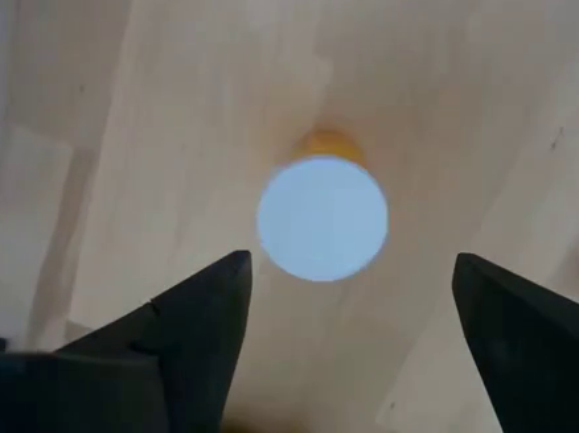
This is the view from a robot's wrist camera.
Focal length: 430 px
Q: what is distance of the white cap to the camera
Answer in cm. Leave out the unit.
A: 14.4
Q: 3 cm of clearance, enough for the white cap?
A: no
